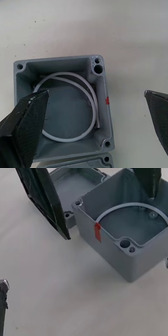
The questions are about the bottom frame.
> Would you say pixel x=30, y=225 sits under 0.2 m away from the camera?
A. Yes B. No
B.
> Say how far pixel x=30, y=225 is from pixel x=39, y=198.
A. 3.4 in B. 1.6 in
A.
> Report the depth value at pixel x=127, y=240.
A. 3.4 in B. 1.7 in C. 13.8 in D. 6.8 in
D.
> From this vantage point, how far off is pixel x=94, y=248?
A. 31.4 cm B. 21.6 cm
B.
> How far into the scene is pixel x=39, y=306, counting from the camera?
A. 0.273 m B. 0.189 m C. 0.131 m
B.
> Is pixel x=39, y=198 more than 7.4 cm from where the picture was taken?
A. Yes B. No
A.
